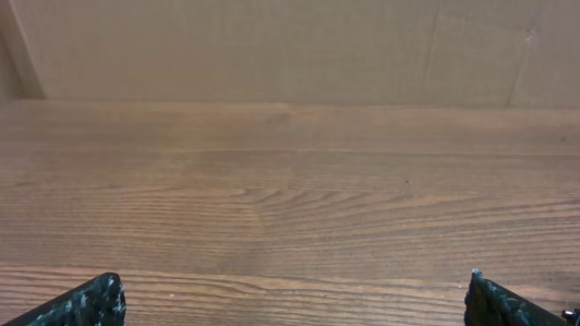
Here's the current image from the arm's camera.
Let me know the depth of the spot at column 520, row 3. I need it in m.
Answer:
0.51
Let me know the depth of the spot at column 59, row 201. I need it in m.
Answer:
0.39
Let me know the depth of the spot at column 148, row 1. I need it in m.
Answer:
0.55
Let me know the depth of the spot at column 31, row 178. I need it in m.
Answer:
0.44
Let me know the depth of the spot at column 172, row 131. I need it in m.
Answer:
0.53
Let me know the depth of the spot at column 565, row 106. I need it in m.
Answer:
0.57
